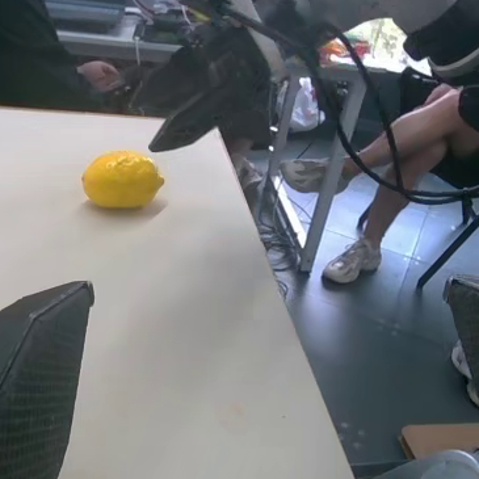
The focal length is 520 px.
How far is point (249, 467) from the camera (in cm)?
27.8
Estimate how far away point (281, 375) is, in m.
0.339
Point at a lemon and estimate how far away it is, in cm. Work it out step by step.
Position in the image: (121, 180)
Endpoints: (82, 179), (163, 179)
Size in pixels = 163 − 82 = 81 px
True size ≈ 7.4 cm
Depth = focal length × true size ÷ size in pixels = 520 × 7.4 ÷ 81 = 47.5 cm
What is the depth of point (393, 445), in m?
1.122
